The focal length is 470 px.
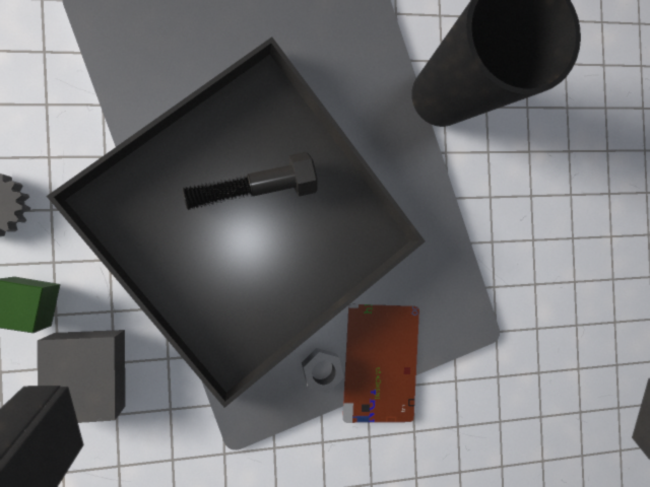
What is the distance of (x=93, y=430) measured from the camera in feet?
1.030

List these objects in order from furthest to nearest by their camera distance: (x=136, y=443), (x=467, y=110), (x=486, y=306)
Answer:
1. (x=486, y=306)
2. (x=136, y=443)
3. (x=467, y=110)

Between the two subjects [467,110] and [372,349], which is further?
[372,349]

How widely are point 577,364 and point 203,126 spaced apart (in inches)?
13.40

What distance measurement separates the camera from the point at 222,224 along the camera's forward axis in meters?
0.323

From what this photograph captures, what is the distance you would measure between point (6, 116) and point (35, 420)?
0.301 metres

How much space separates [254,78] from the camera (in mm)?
327

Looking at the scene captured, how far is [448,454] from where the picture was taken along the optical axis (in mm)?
356

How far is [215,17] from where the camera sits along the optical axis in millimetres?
326

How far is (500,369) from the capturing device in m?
0.364

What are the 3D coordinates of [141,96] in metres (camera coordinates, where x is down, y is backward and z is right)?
(-0.099, -0.318, -0.124)

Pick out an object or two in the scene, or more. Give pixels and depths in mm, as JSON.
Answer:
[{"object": "cup", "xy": [506, 50], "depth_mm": 304}, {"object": "block", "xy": [86, 370], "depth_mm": 289}, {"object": "cube", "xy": [26, 303], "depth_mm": 282}, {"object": "tray", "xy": [239, 250], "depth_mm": 325}, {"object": "bolt", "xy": [258, 183], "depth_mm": 307}, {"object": "card", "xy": [381, 363], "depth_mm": 344}]

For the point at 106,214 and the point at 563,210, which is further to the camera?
the point at 563,210

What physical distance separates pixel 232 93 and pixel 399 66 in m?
0.125

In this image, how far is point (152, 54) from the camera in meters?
0.319

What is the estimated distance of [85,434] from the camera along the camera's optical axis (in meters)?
0.313

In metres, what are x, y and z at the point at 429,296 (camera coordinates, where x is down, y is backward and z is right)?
(0.040, -0.351, 0.078)

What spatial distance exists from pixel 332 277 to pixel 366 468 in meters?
0.144
